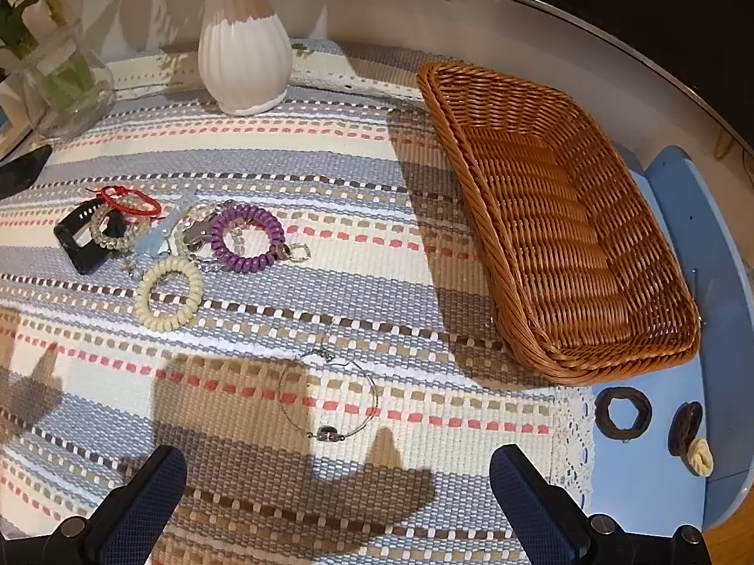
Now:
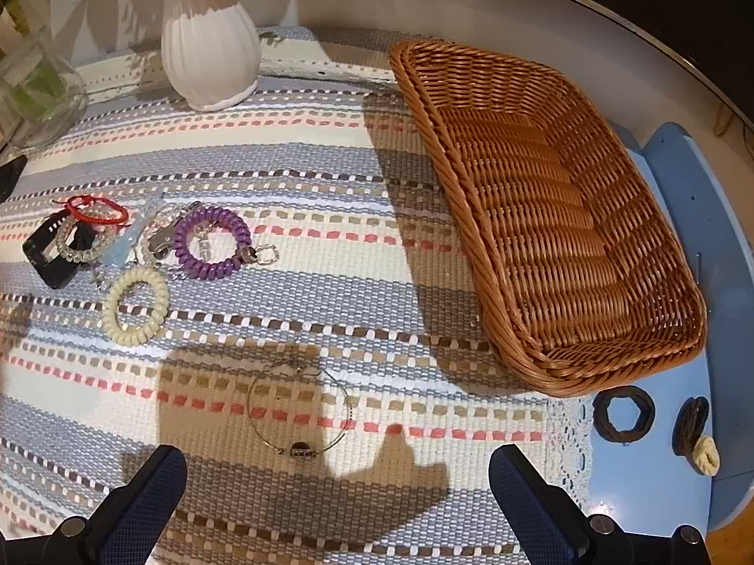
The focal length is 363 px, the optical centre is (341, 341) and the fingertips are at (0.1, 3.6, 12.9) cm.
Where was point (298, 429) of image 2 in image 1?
[326, 414]
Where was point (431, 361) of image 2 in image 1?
[449, 357]
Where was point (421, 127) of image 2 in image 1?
[447, 143]
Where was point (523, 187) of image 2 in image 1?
[535, 203]
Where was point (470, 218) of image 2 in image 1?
[491, 227]
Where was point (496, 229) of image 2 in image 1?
[511, 239]
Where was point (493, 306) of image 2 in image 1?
[511, 304]
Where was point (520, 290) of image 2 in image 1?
[531, 296]
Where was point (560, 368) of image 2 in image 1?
[568, 360]
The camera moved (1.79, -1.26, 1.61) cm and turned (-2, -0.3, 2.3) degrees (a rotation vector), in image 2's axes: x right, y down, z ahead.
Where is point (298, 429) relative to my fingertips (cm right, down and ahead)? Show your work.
Same point in image 1: (326, 414)
Lens distortion: small
Corrected for the turn = (326, 414) rotated by (2, 0.3, -2.3) degrees = (331, 401)
Disparity in x = 331 − 298 = 33 px
Pixels from centre = 331 − 341 = -10 px
Depth = (focal length × move right − pixels from centre × move ahead) ÷ disparity = (363 × 1.79 − (-10) × 1.61) ÷ 33 = (649.77 − (-16.1)) ÷ 33 = 665.87 ÷ 33 = 20.2 cm
Right of the camera = (x − centre x) × depth ÷ focal length = (298 − 341) × 20.2 ÷ 363 = -2.4 cm
Down from the camera = (y − centre y) × depth ÷ focal length = (429 − 341) × 20.2 ÷ 363 = 4.9 cm
Offset = (right, down, depth) − fingertips = (-2.4, 4.9, 20.2) − (0.1, 3.6, 12.9) = (-2.5, 1.3, 7.3) cm
Between the fingers? no
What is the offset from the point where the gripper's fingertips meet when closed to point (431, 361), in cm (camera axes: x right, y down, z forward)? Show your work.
Same point in image 1: (449, 357)
Lens distortion: small
Corrected for the turn = (449, 357) rotated by (2, 0.3, -2.3) degrees = (451, 340)
Disparity in y = 340 − 361 = -21 px
Pixels from centre = 340 − 341 = -1 px
Depth = (focal length × move down − pixels from centre × move ahead) ÷ disparity = (363 × (-1.26) − (-1) × 1.61) ÷ (-21) = (-457.38 − (-1.61)) ÷ (-21) = -455.77 ÷ (-21) = 21.7 cm
Right of the camera = (x − centre x) × depth ÷ focal length = (431 − 341) × 21.7 ÷ 363 = 5.4 cm
Down from the camera = (y − centre y) × depth ÷ focal length = (361 − 341) × 21.7 ÷ 363 = 1.2 cm
Offset = (right, down, depth) − fingertips = (5.4, 1.2, 21.7) − (0.1, 3.6, 12.9) = (5.3, -2.4, 8.8) cm
Between the fingers? no
